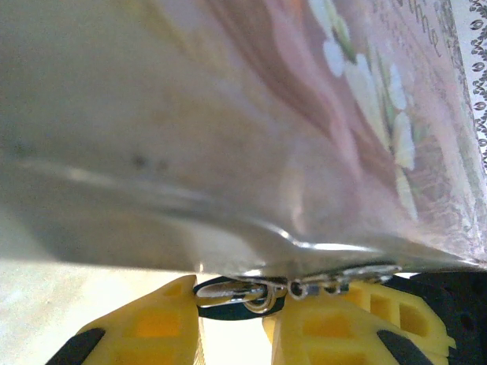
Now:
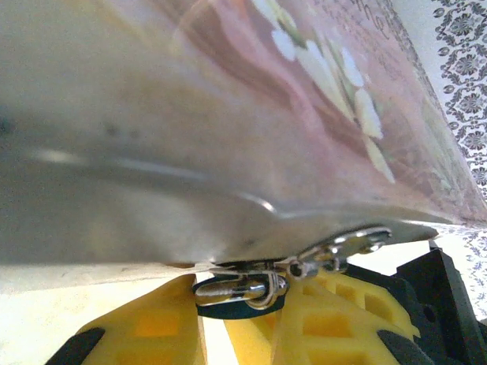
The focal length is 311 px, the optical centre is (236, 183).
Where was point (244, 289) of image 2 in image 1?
moved
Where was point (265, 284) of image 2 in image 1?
moved
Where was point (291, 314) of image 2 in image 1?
on the gripper
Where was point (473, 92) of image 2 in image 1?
out of view
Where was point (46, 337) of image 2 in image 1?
[38, 286]
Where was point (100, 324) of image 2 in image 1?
on the gripper
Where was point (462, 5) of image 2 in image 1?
out of view
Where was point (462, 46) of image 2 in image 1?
out of view
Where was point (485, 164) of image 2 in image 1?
out of view
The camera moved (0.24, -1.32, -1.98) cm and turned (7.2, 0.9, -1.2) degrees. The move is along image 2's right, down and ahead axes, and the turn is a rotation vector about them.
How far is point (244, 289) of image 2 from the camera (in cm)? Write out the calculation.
Match in image 1: it moved, so can't triangulate
Estimated depth ~ 7.2 cm
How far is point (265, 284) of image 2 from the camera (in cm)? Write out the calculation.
Match in image 1: it moved, so can't triangulate
Estimated depth ~ 7.2 cm
